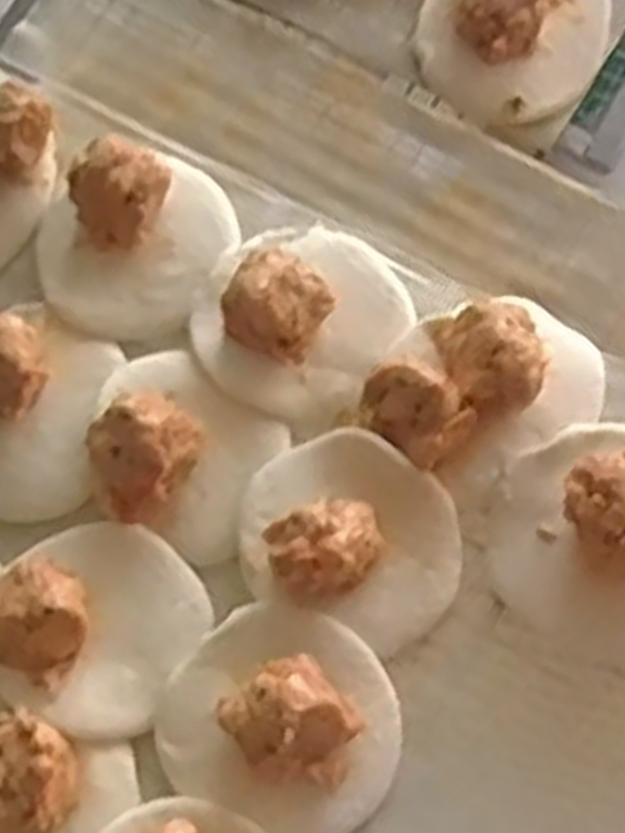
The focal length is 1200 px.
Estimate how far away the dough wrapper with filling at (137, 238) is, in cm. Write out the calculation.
Opposite edges: (180, 159), (89, 334)
Actual size: about 8.3 cm
Apparent size = sqrt((180 - 89)^2 + (334 - 159)^2) = 197 px
Distance = focal length * actual size / apparent size = 1200 * 8.3 / 197 = 50.6 cm
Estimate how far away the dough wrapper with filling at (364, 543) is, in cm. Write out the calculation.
Opposite edges: (248, 484), (459, 586)
Actual size: about 8.9 cm
Apparent size = sqrt((459 - 248)^2 + (586 - 484)^2) = 234 px
Distance = focal length * actual size / apparent size = 1200 * 8.9 / 234 = 45.6 cm
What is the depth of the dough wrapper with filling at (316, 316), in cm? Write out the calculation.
Opposite edges: (357, 238), (236, 400)
Actual size: about 8.2 cm
Apparent size = sqrt((357 - 236)^2 + (400 - 238)^2) = 202 px
Distance = focal length * actual size / apparent size = 1200 * 8.2 / 202 = 48.7 cm
